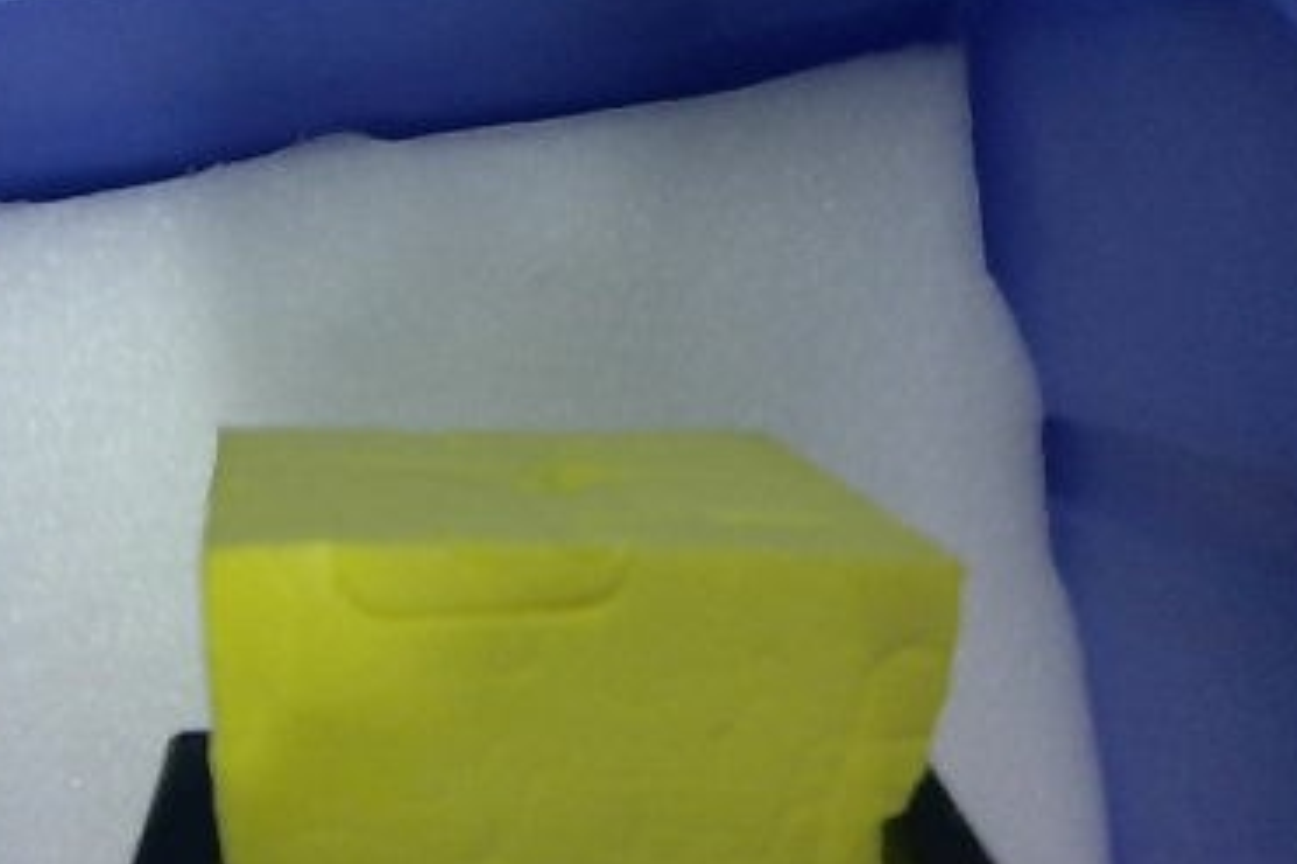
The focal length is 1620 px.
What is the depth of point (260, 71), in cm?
21.2
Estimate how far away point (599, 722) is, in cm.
12.8
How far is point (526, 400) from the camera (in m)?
0.22
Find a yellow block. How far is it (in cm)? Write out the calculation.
Location: (575, 757)
Edges: (211, 750), (928, 750)
Size in pixels = 928 - 211 = 717 px
Actual size ≈ 5.8 cm
Distance = focal length * actual size / size in pixels = 1620 * 5.8 / 717 = 13.1 cm
